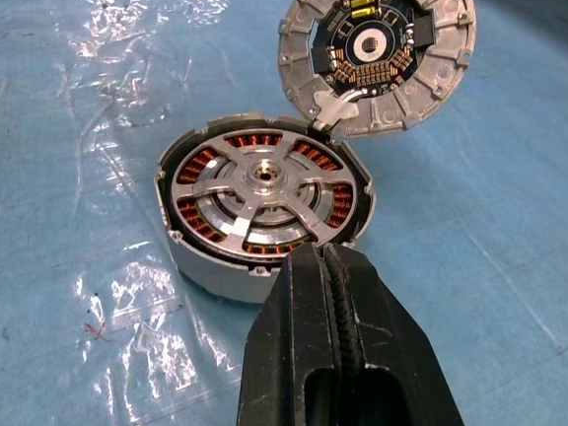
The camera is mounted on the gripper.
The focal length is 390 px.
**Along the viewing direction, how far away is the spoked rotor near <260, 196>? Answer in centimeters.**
approximately 16.1 centimeters

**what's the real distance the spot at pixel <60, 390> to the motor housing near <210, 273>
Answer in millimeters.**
approximately 66 millimeters

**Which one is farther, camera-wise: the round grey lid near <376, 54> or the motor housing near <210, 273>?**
the round grey lid

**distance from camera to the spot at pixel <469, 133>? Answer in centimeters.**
approximately 26.3 centimeters

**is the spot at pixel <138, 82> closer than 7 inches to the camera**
nope

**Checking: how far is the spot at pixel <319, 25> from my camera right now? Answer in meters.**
approximately 0.188 meters

